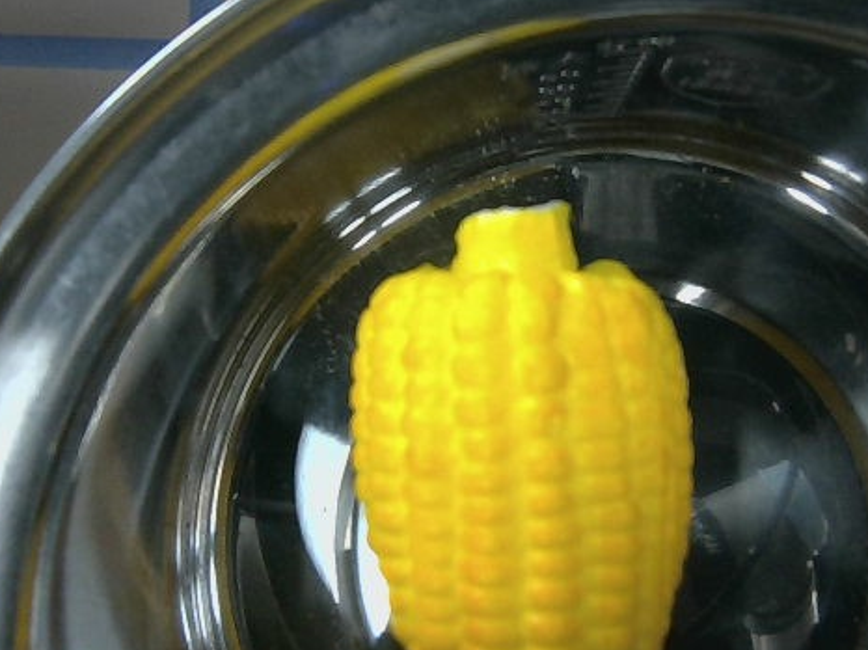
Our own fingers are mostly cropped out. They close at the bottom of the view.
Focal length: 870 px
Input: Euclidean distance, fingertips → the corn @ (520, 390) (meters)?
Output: 0.06 m
